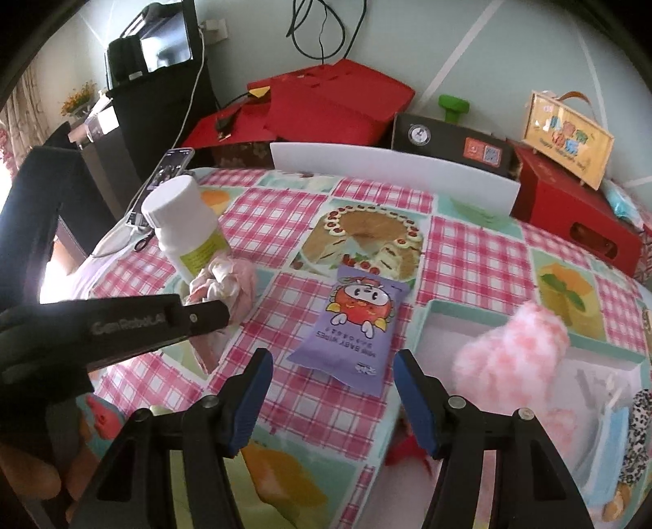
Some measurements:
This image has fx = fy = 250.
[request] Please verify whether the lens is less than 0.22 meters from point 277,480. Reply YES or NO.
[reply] YES
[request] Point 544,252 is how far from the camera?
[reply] 0.214 meters
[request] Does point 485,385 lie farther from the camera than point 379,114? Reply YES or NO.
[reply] NO
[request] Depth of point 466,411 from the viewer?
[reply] 0.068 meters
